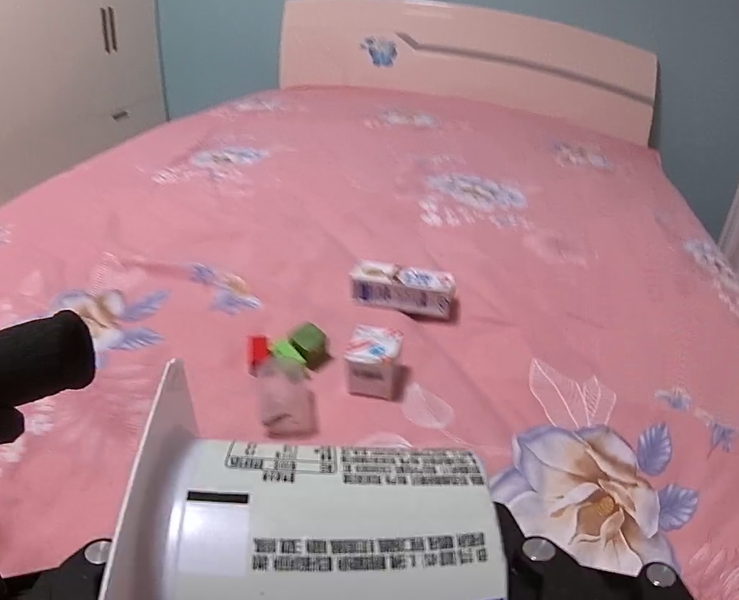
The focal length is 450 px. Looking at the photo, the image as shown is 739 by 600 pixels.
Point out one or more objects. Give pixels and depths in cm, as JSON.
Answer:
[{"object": "headboard", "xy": [469, 63], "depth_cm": 178.7}, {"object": "white yogurt cup", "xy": [337, 549], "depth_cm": 5.8}, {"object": "wardrobe", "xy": [32, 56], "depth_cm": 142.7}]

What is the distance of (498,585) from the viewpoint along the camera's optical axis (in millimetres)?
59

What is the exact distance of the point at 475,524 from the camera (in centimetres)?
6.5

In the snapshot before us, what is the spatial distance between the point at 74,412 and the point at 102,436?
49 mm

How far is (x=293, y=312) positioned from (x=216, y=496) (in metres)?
0.464

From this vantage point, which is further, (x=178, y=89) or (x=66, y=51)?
(x=178, y=89)

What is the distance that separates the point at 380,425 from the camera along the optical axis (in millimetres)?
391

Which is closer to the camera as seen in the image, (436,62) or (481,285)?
(481,285)

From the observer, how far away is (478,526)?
0.065 m

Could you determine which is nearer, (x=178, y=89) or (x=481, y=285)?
(x=481, y=285)

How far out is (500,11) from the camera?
162.3cm

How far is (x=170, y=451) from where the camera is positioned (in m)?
0.066

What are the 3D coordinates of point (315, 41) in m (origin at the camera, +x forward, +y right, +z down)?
(1.936, -0.226, -1.295)

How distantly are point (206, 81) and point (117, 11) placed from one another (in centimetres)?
72.2

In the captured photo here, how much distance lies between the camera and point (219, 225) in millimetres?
710

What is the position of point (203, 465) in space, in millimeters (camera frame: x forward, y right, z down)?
(66, -27, 27)

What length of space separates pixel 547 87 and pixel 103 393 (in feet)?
6.615

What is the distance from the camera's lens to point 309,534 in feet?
0.193
